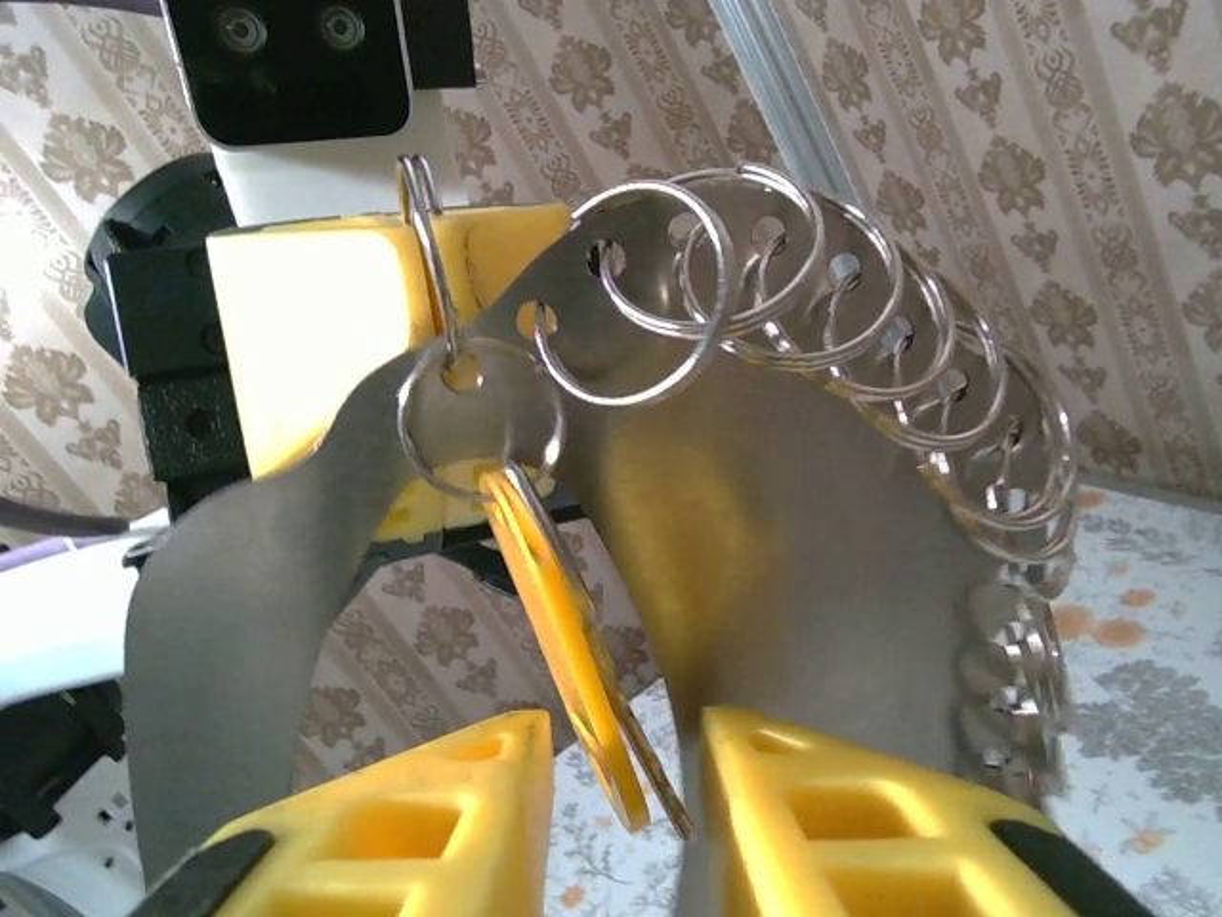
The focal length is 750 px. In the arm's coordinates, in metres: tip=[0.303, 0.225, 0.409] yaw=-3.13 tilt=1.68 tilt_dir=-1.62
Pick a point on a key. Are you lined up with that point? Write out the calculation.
Key: at (575, 652)
Spot straight below the gripper: (625, 742)
Gap right in the image ≈ 0.007 m (as if seen from straight overhead; perspective puts the point's pixel left of the landing spot)
Gap up in the image ≈ -0.014 m (as if seen from straight overhead; perspective puts the point's pixel above the landing spot)
Image right, in the arm's axes = (cos(yaw), sin(yaw)) = (cos(-3.13), sin(-3.13)) = (-1.000, -0.012)
Image up, in the arm's axes = (-sin(yaw), cos(yaw)) = (0.012, -1.000)
Move = gap right * image right + gap up * image up = 0.007 * (-1.000, -0.012) + (-0.014) * (0.012, -1.000) = (-0.007, 0.014) m
New position = tip + move = (0.303, 0.225) + (-0.007, 0.014) = (0.296, 0.239) m
Distance to move = sqrt((-0.007)^2 + 0.014^2) = 0.016 m
Lined up (within 0.02 m)? 0.016 < 0.02, so yes
